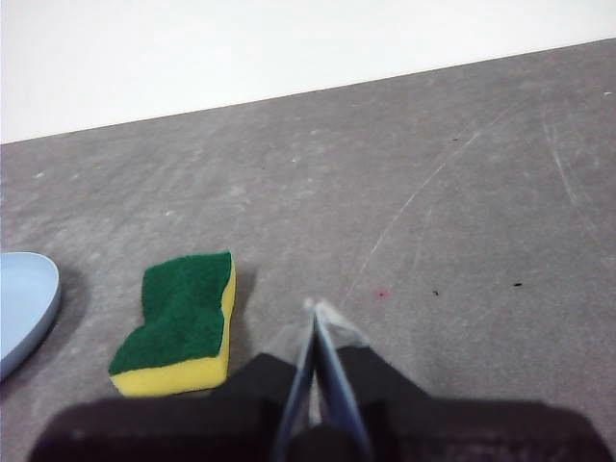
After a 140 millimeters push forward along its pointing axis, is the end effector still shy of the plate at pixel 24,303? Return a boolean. true
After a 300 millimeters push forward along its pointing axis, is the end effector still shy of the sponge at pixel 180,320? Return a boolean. false
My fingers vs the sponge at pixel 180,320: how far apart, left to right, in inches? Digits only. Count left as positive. +3.3
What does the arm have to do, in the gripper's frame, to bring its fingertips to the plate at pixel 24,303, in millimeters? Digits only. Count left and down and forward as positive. +248, +121, +209
